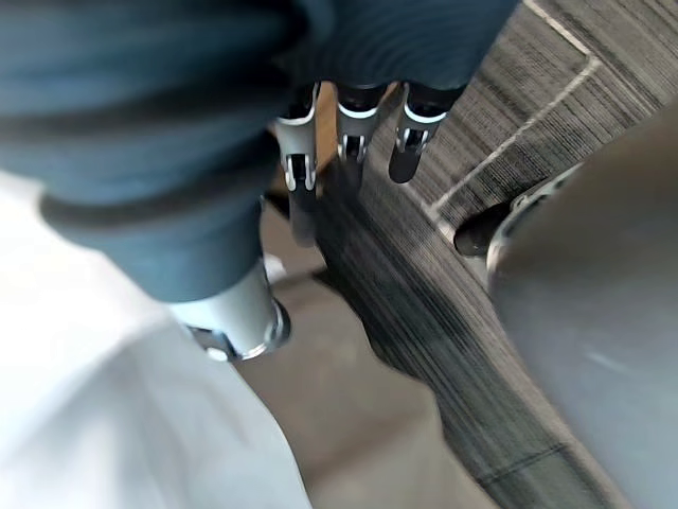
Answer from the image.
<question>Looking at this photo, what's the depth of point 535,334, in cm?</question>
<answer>11.0cm</answer>
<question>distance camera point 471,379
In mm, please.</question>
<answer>553mm</answer>
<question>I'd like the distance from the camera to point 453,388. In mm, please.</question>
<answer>563mm</answer>
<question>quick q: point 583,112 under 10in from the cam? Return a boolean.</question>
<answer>False</answer>
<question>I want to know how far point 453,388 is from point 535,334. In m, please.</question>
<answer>0.514m</answer>
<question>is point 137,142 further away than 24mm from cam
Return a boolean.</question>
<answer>True</answer>
